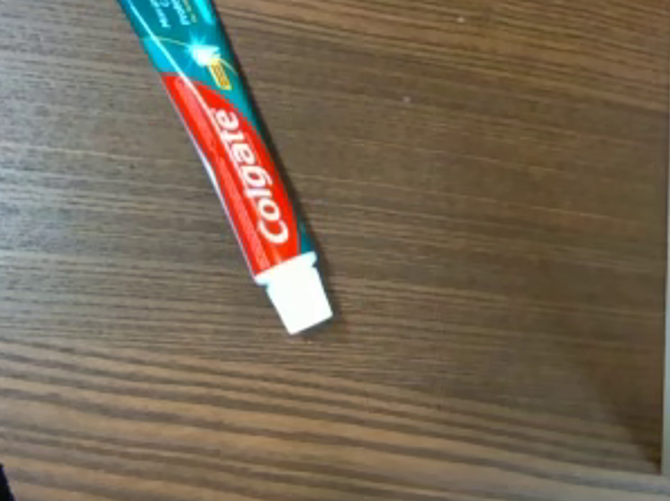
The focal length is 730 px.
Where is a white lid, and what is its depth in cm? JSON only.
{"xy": [291, 279], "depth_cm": 23.6}
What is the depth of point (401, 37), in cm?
26.8
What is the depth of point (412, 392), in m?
0.260
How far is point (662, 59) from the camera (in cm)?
28.6
